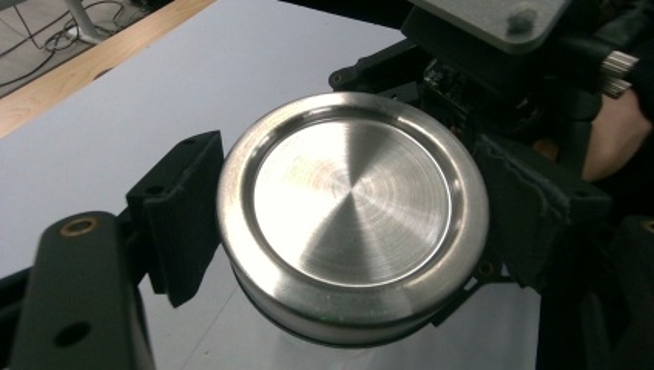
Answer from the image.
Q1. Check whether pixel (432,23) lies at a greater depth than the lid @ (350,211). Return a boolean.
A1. True

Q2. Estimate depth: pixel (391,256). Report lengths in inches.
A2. Approximately 3.1 in

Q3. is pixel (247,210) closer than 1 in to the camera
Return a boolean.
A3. False

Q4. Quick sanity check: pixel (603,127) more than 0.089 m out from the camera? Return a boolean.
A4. True

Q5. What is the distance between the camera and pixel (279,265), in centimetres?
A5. Approximately 7.3 cm

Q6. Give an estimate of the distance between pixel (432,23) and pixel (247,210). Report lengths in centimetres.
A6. Approximately 9.0 cm

